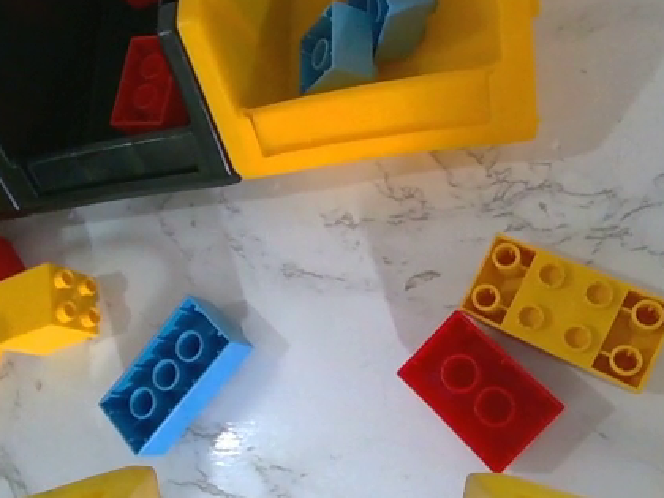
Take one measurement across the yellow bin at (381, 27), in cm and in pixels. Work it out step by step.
True size: about 12.3 cm
Edges: (179, 27), (531, 27)
Size in pixels = 531 - 179 = 352 px
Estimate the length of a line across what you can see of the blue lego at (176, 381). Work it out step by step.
True size: about 3.6 cm
Edges: (142, 352), (204, 405)
Size in pixels = sqrt((204 - 142)^2 + (405 - 352)^2) = 82 px
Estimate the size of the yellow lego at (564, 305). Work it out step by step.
True size: about 6.3 cm
Edges: (481, 267), (660, 350)
Size in pixels = sqrt((660 - 481)^2 + (350 - 267)^2) = 197 px
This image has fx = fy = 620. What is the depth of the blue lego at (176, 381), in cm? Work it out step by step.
Distance from the camera = focal length * true size / size in pixels = 620 * 3.6 / 82 = 27.2 cm
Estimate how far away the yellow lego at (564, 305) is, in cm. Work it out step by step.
Distance from the camera = focal length * true size / size in pixels = 620 * 6.3 / 197 = 19.8 cm
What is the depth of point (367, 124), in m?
0.235
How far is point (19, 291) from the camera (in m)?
0.294
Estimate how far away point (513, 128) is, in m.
0.220
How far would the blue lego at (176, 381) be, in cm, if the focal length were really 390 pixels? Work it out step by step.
Distance from the camera = focal length * true size / size in pixels = 390 * 3.6 / 82 = 17.1 cm
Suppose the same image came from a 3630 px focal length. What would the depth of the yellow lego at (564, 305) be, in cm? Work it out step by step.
Distance from the camera = focal length * true size / size in pixels = 3630 * 6.3 / 197 = 116.1 cm
